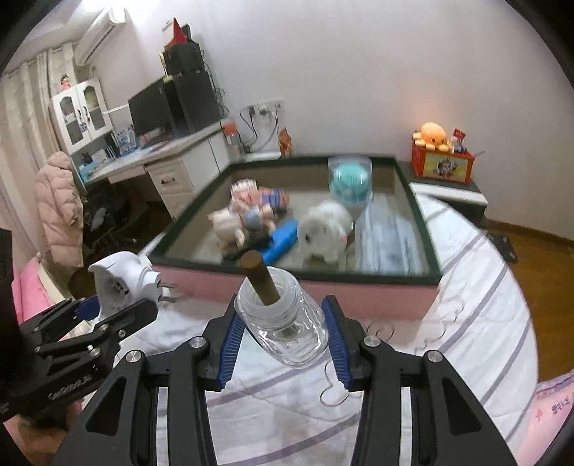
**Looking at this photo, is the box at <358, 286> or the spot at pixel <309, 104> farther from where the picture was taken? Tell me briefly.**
The spot at pixel <309, 104>, by depth.

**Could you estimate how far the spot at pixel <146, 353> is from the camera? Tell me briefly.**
18.0 cm from the camera.

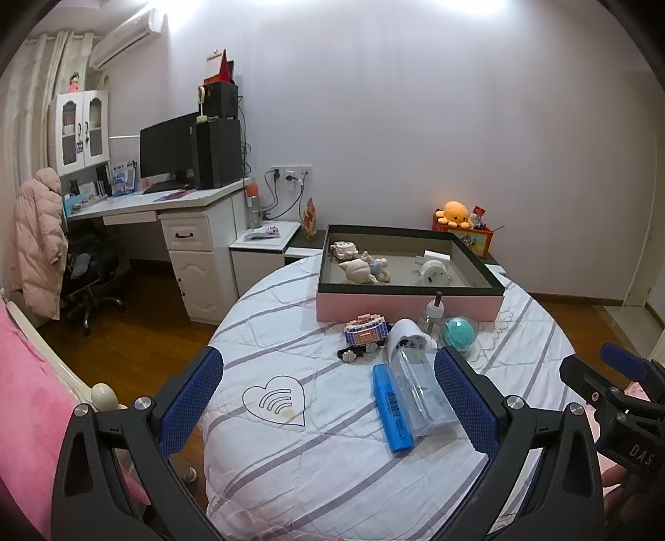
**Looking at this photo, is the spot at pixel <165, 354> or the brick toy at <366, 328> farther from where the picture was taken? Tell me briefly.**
The spot at pixel <165, 354>, by depth.

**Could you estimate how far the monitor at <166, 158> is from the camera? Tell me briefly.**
125.6 cm from the camera.

